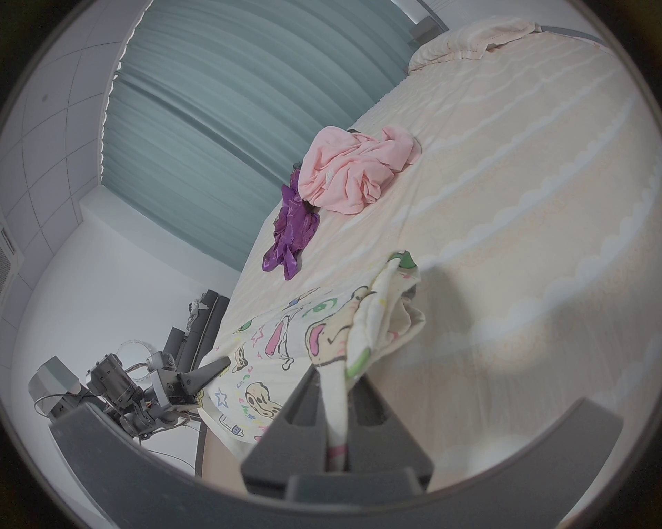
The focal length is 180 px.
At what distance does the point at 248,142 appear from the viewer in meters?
1.234

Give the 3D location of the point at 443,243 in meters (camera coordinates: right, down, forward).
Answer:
(0.104, -0.020, 0.147)

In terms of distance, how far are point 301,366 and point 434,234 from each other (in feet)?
0.534

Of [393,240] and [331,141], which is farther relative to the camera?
[331,141]

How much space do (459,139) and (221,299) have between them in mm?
2600

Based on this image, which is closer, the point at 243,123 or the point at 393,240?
the point at 393,240

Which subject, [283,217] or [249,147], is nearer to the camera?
[283,217]

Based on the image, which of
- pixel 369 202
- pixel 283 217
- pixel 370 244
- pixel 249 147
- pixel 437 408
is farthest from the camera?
pixel 249 147

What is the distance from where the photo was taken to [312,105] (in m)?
1.048

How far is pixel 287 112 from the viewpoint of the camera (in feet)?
3.551

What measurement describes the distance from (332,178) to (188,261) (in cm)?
249.4

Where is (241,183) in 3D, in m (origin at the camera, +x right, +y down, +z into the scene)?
(-0.864, -0.796, 1.526)

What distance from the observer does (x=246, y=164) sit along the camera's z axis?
54.64 inches

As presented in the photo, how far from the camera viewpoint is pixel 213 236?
2013mm

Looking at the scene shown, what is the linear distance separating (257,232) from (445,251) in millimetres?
2136

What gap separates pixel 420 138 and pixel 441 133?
0.183 ft

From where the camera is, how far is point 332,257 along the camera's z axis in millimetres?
288

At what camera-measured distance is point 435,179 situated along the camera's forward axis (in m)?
0.184

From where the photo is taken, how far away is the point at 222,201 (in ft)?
5.453

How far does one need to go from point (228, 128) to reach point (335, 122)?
0.886 meters

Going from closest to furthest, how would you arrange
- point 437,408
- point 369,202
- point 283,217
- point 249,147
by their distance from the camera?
1. point 437,408
2. point 369,202
3. point 283,217
4. point 249,147

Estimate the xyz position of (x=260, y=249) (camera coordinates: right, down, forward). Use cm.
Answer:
(-36.2, -8.1, 88.7)

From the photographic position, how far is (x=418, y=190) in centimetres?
20.0
